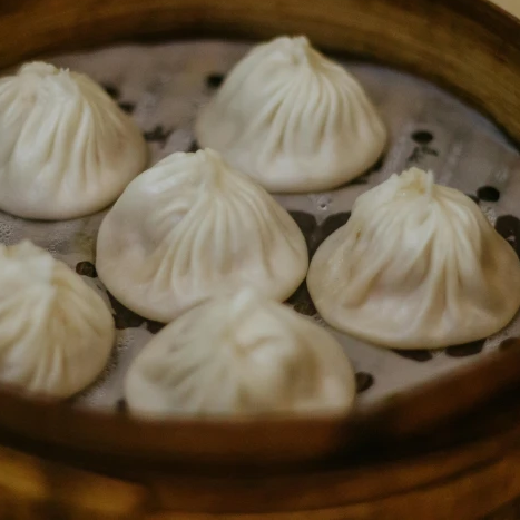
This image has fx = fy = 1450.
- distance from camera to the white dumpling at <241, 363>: 12.3 inches.
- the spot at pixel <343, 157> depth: 15.2 inches.
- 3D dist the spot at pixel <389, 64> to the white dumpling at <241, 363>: 5.3 inches.
